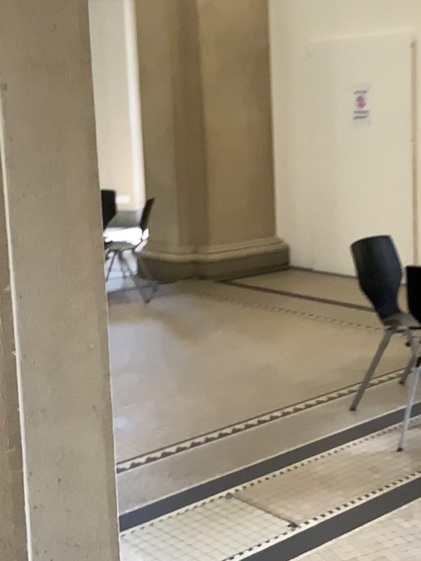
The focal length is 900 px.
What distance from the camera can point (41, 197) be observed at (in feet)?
6.11

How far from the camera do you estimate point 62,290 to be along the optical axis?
1901mm

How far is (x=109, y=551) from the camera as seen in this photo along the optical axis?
6.56ft

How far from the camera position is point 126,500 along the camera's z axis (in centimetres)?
350

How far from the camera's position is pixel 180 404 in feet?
15.0

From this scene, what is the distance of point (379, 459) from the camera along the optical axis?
3.76 metres

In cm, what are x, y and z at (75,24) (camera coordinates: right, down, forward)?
(-27, -51, 181)

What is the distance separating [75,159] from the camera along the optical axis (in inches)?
72.9

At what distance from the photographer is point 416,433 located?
13.2ft

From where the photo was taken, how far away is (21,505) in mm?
1798
